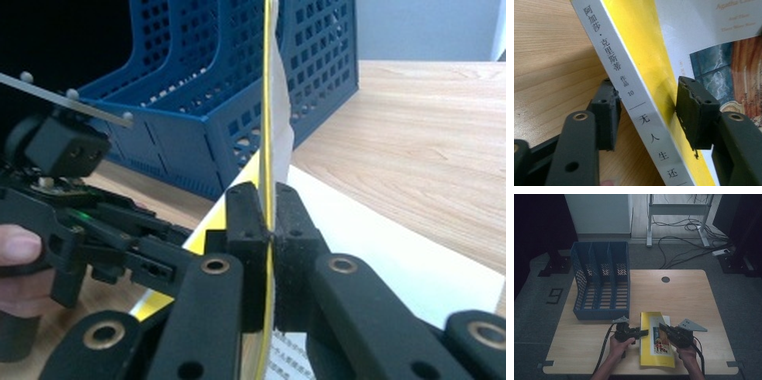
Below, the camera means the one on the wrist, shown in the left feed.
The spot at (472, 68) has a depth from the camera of 429 mm.
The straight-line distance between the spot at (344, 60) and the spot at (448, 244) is 251 mm.
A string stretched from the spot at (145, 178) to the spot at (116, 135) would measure 58 mm.
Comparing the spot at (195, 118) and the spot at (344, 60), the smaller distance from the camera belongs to the spot at (195, 118).
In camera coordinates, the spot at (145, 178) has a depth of 386 mm.
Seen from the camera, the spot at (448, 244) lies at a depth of 235 mm.
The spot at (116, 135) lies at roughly 373 mm from the camera.
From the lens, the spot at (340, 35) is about 384 mm away.
